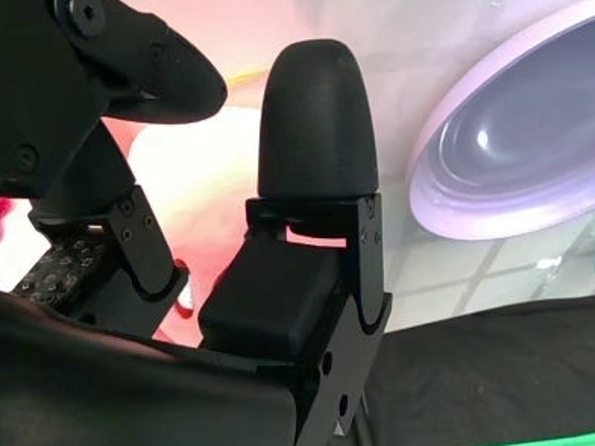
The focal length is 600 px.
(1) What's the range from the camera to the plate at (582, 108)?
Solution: 348 millimetres
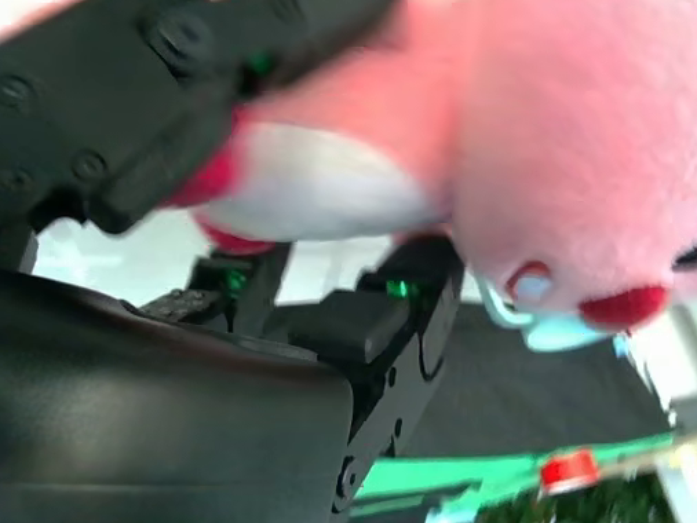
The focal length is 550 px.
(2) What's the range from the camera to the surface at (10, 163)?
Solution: 67 millimetres
